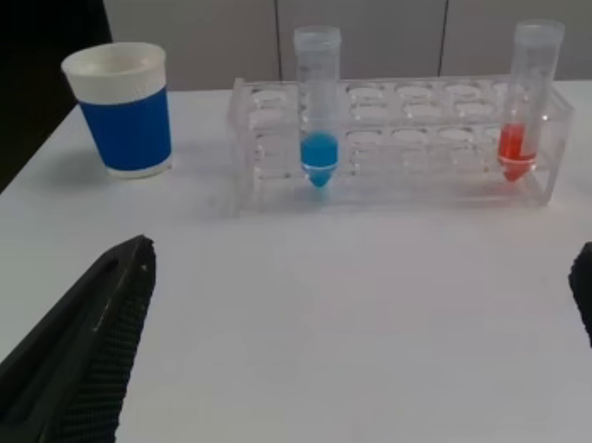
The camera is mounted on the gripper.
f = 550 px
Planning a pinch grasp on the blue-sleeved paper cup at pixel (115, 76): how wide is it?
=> Something like 63 mm.
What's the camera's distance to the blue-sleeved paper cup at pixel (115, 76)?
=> Somewhere near 397 mm.
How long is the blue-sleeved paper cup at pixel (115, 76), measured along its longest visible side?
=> Roughly 106 mm at its longest.
